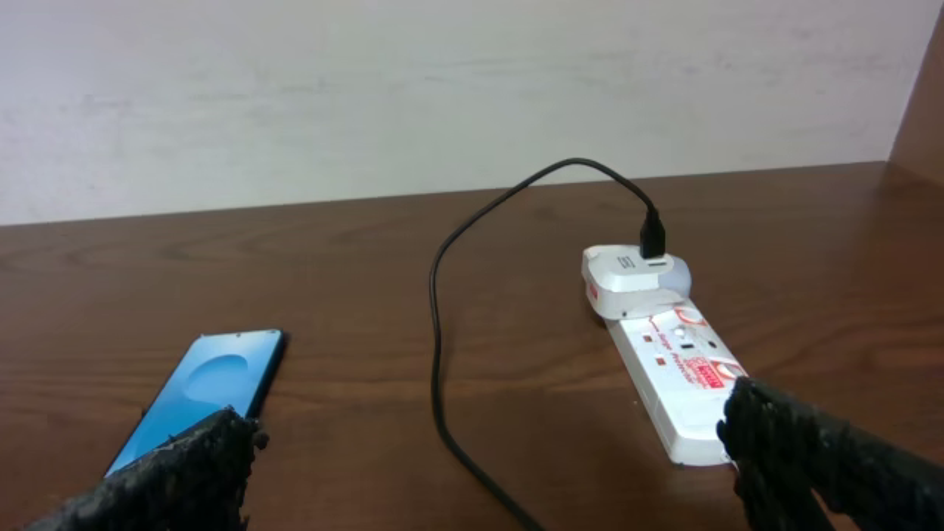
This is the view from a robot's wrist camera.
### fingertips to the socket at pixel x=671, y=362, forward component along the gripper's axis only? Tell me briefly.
17.2 cm more.

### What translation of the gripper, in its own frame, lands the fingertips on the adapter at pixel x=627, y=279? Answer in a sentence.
Shift 10.6 cm to the right, 7.2 cm down and 21.8 cm forward.

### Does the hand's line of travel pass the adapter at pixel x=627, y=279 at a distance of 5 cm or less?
No

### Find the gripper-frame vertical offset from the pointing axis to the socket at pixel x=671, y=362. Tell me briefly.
You'd move 10.6 cm down.

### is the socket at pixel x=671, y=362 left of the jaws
No

